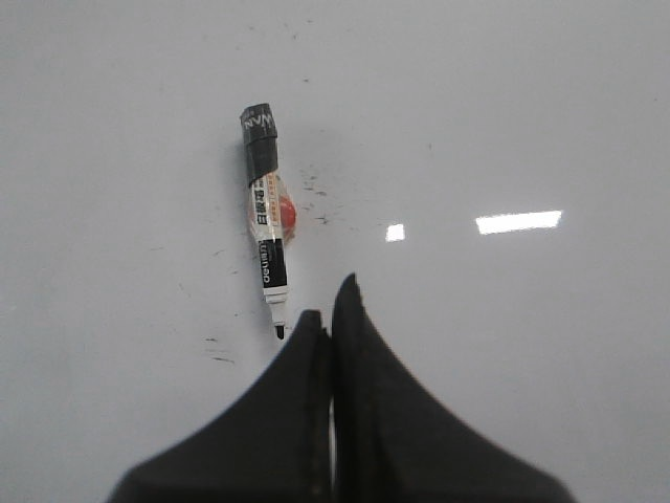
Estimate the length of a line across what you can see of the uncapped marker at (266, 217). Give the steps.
Physical size ≈ 14.1 cm
Opposite edges: (257, 105), (277, 337)
Size in the image = √((277 − 257)² + (337 − 105)²) = 233 px
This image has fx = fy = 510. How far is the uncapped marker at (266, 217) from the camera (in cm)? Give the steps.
Depth = focal length × physical size ÷ size in the image = 510 × 14.1 ÷ 233 = 30.9 cm
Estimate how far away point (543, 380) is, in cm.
30.9
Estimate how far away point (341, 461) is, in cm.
10.1
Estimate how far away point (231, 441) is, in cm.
6.7
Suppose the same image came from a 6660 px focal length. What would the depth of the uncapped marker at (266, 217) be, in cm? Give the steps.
Depth = focal length × physical size ÷ size in the image = 6660 × 14.1 ÷ 233 = 403.0 cm
